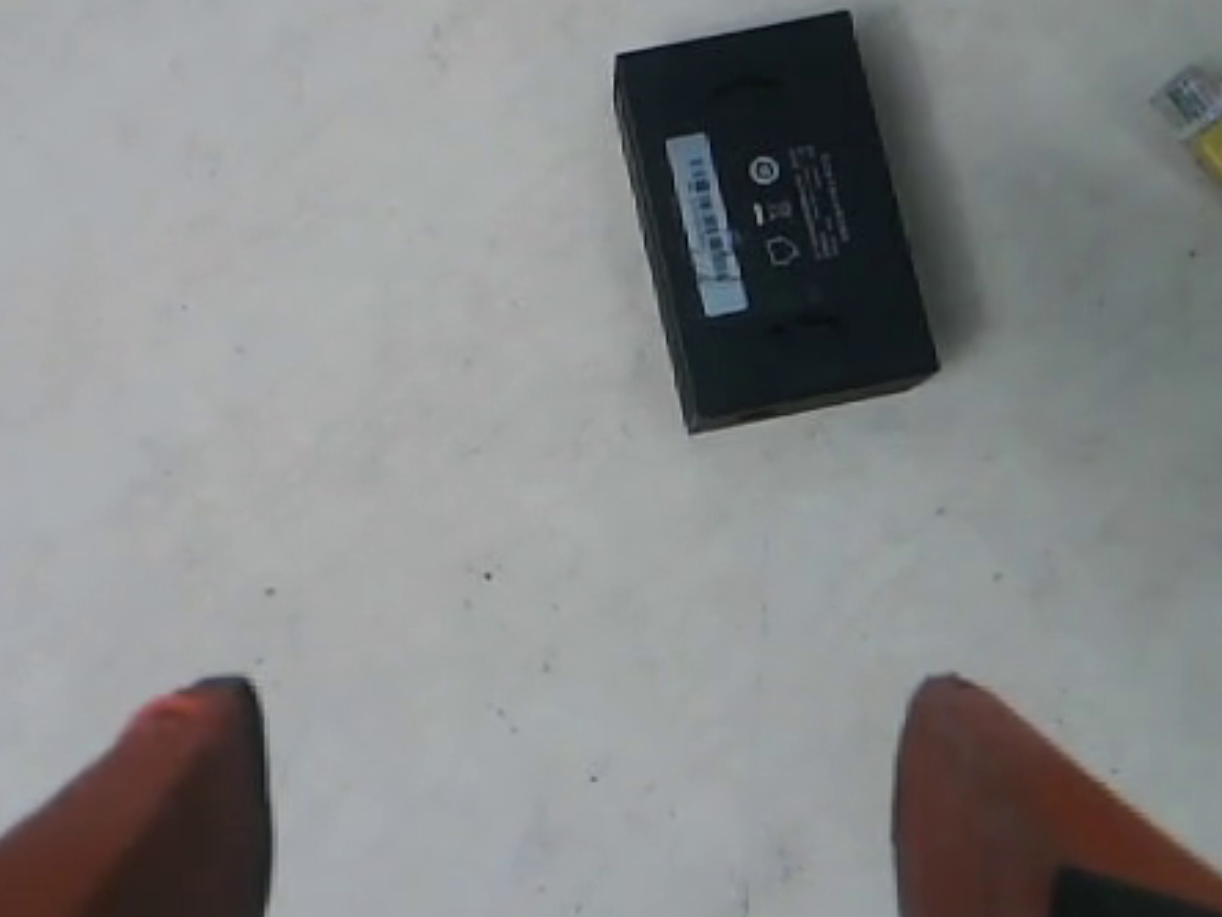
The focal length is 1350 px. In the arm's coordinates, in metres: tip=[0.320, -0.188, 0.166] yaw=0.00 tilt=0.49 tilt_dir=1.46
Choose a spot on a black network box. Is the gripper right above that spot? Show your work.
Black network box: pixel (788, 293)
Spot straight below the gripper: (536, 666)
Error right in the picture ≈ 0.052 m
Error up in the picture ≈ 0.078 m
Picture right, in the arm's axes = (cos(yaw), sin(yaw)) = (cos(0.00), sin(0.00)) = (1.000, 0.000)
Picture up, in the arm's axes = (-sin(yaw), cos(yaw)) = (0.000, 1.000)
Move = error right × picture right + error up × picture up = 0.052 × (1.000, 0.000) + 0.078 × (0.000, 1.000) = (0.052, 0.078) m
Target = tip + move = (0.320, -0.188) + (0.052, 0.078) = (0.372, -0.110) m
Distance to move = √(0.052² + 0.078²) = 0.094 m
Lined up (within 0.02 m)? 0.094 ≥ 0.02, so no
